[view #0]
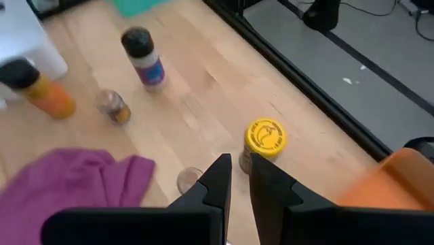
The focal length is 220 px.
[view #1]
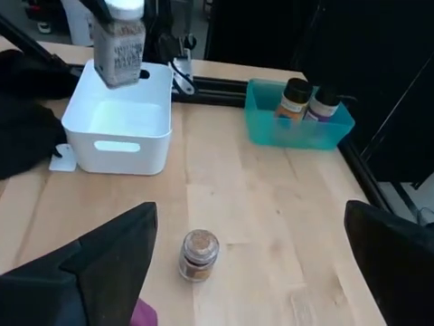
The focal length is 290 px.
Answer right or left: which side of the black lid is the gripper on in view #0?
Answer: Right
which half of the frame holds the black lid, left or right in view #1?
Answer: Right
